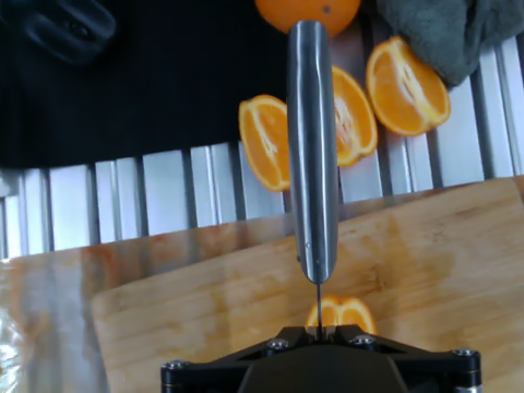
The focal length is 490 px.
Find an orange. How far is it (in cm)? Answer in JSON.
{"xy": [406, 88], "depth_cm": 36.1}
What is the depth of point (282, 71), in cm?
40.3
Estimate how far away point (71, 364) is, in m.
0.394
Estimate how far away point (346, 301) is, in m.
0.336
